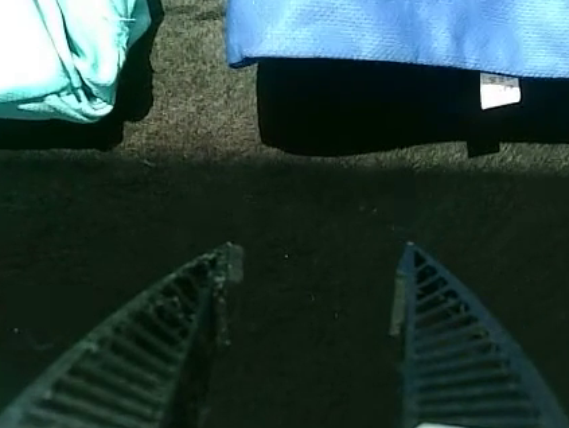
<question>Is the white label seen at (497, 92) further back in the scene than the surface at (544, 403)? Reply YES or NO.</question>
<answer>YES</answer>
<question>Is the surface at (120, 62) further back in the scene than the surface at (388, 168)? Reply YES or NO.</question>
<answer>NO</answer>
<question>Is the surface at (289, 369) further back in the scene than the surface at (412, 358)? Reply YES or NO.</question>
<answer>YES</answer>
